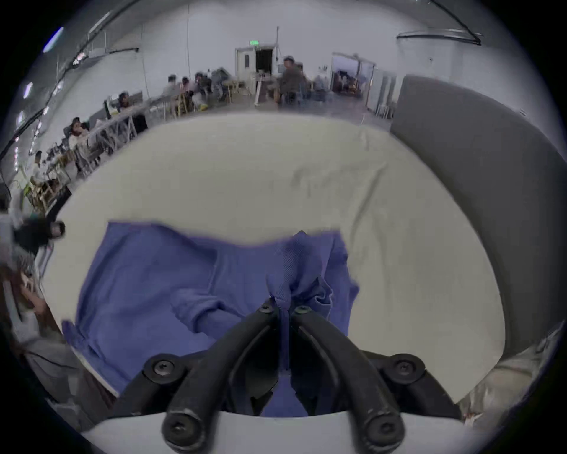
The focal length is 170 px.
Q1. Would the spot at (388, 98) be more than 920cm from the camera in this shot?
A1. no

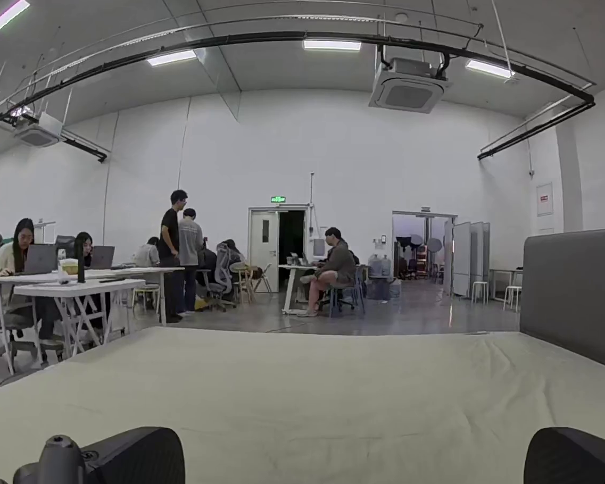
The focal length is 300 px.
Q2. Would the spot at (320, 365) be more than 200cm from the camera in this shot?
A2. no

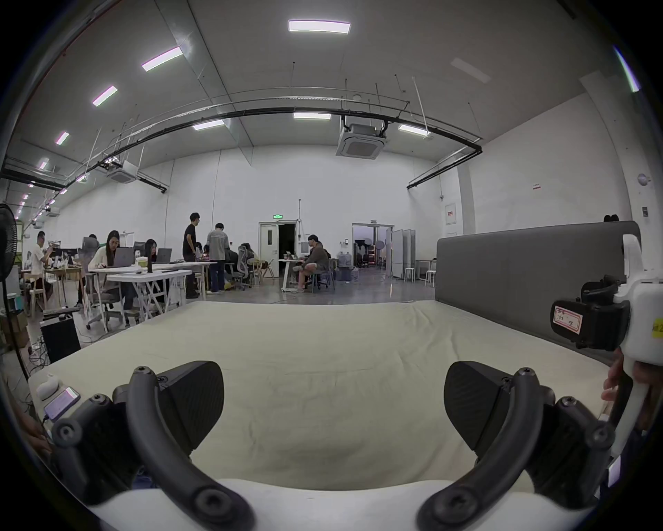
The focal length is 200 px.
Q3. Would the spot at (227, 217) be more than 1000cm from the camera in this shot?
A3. no

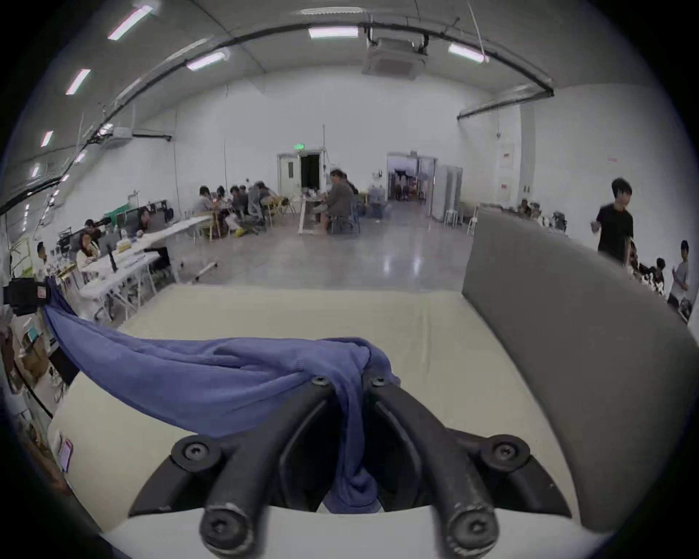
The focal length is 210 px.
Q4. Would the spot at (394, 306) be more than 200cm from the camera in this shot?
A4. no

